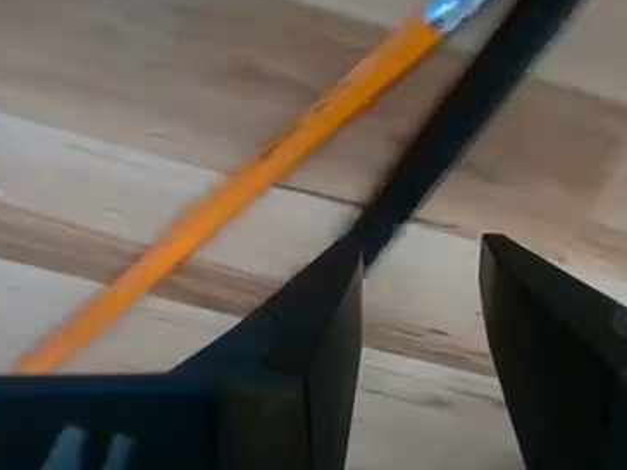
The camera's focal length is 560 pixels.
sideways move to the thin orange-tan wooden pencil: left: 3.6 centimetres
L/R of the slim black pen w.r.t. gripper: right
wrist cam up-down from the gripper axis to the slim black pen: up: 3.0 centimetres
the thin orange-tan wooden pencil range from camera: 12.7 centimetres
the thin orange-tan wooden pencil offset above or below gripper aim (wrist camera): up: 1.2 centimetres
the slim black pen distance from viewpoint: 11.5 centimetres
